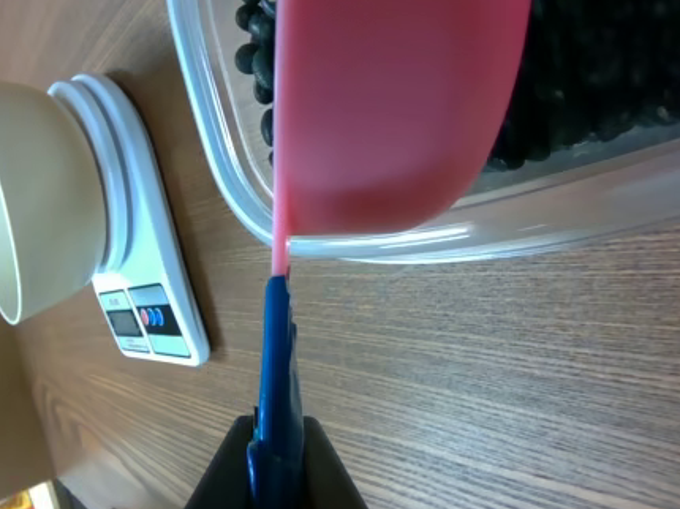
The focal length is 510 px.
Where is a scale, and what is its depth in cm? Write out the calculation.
Position in the image: (138, 280)
Opposite edges: (81, 75), (164, 361)
Span in the image = √((164 - 81)² + (361 - 75)²) = 298 px
Physical span ≈ 21.1 cm
Distance from the camera = focal length · physical span / span in the image = 510 · 21.1 / 298 = 36.1 cm
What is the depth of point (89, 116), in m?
0.326
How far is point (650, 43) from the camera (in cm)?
9.2
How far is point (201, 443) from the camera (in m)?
0.410
